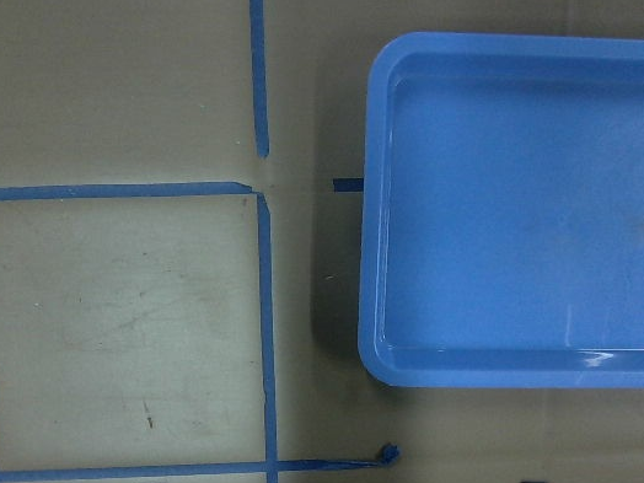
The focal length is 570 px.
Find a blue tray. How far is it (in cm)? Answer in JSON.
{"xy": [526, 242], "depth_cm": 46.7}
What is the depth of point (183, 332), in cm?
47.2
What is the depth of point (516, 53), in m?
0.413
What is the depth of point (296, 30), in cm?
43.2
